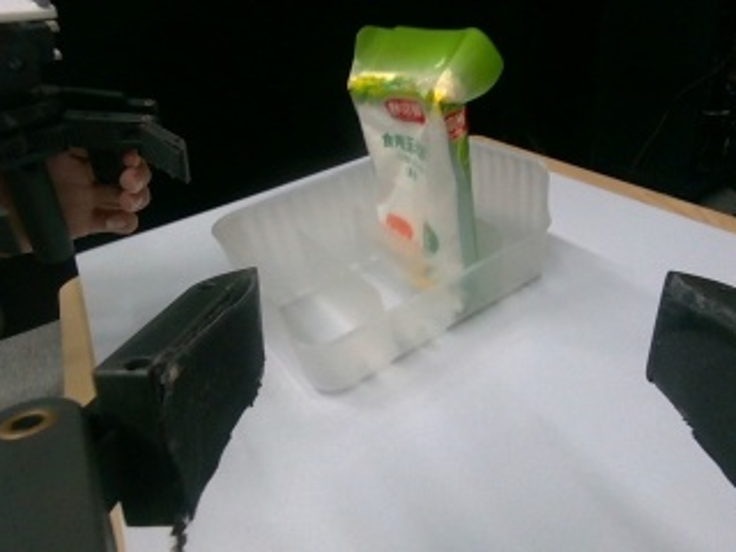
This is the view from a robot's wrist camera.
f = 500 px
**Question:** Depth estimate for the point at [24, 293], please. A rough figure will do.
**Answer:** 146 cm.

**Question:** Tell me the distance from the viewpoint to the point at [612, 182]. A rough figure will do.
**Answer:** 56 cm.

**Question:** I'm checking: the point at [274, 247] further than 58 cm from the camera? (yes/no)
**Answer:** No.

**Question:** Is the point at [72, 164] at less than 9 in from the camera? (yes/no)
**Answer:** No.

